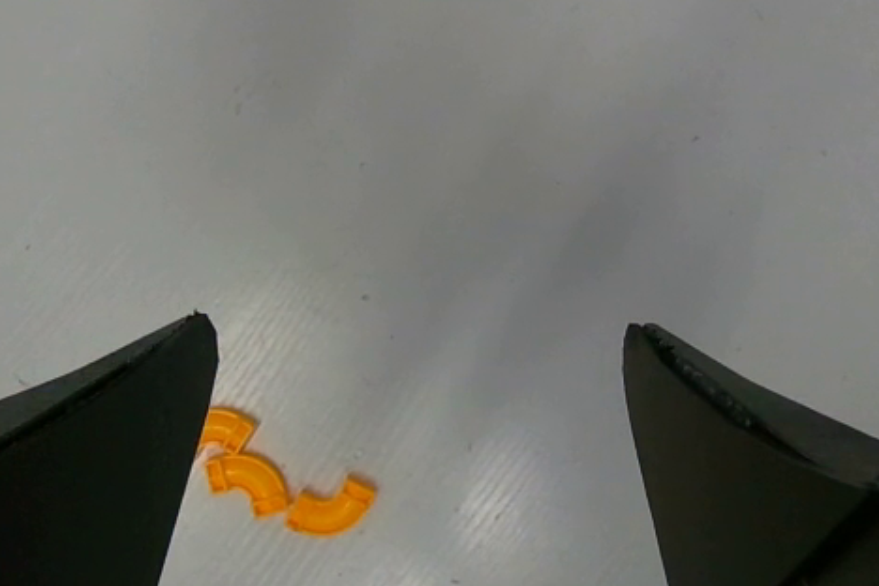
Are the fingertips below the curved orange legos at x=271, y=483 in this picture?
no
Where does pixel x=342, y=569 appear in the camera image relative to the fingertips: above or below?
below
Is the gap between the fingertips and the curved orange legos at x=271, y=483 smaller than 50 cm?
yes
